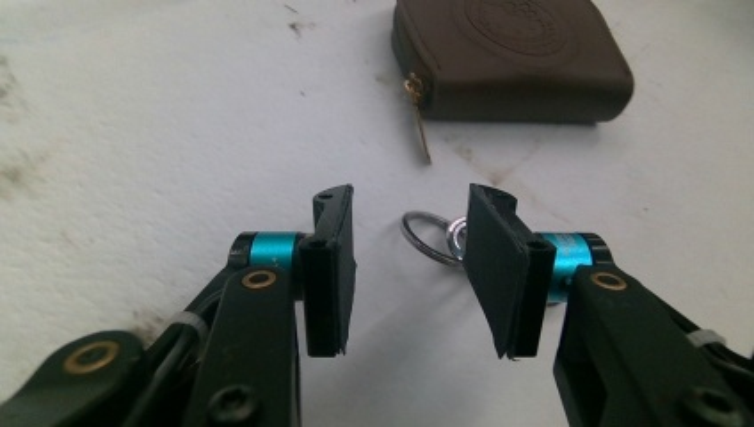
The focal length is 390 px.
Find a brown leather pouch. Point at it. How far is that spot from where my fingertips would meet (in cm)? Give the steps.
Where the fingertips would meet: at (412, 235), depth ≈ 11.2 cm
Brown leather pouch: at (505, 59), depth ≈ 15.8 cm
Forward = object depth - fingertip depth = 15.8 - 11.2 = 4.6 cm
Right of the fingertips ≈ 4.3 cm
Down from the fingertips ≈ -7.0 cm
Total distance = sqrt(forward^2 + right^2 + down^2) = sqrt(4.6^2 + 4.3^2 + (-7.0)^2) = 9.4 cm
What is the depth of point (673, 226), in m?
0.167
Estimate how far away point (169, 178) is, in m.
0.131
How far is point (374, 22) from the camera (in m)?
0.196
